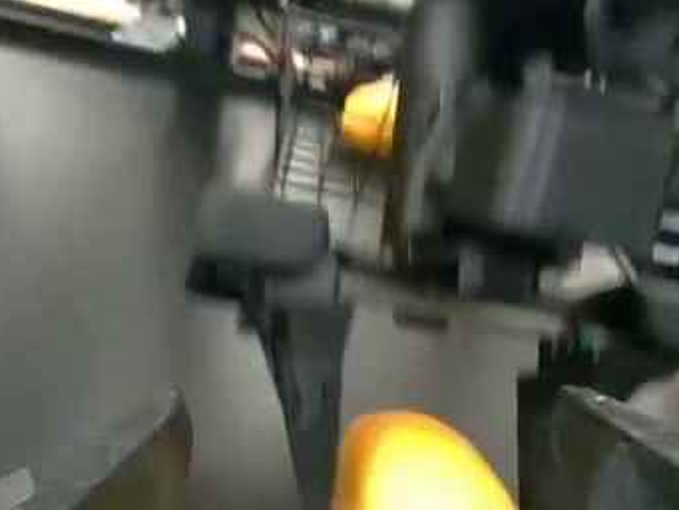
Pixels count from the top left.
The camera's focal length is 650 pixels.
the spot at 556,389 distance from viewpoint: 23 centimeters
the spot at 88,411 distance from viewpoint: 26 centimeters
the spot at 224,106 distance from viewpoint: 58 centimeters
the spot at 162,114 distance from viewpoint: 53 centimeters
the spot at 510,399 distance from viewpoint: 33 centimeters
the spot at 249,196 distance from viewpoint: 20 centimeters
